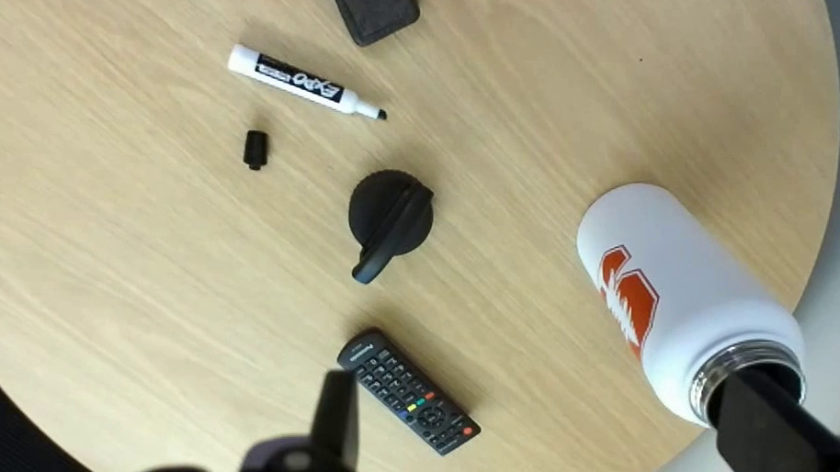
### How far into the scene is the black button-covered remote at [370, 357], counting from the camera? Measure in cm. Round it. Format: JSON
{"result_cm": 60}

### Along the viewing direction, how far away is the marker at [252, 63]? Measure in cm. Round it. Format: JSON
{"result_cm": 47}

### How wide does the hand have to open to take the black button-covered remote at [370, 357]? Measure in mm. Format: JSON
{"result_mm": 46}

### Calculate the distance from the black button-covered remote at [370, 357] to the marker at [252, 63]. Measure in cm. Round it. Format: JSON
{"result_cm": 26}

